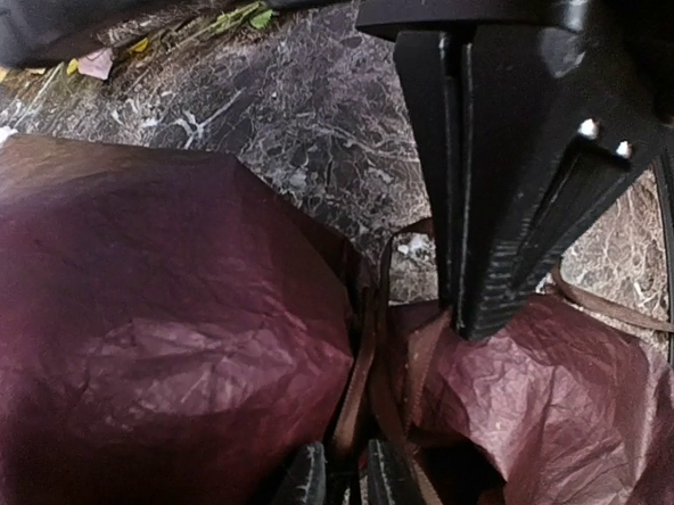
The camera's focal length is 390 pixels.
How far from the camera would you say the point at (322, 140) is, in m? 0.243 metres
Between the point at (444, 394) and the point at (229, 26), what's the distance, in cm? 34.0 centimetres
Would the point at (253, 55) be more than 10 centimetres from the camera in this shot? Yes
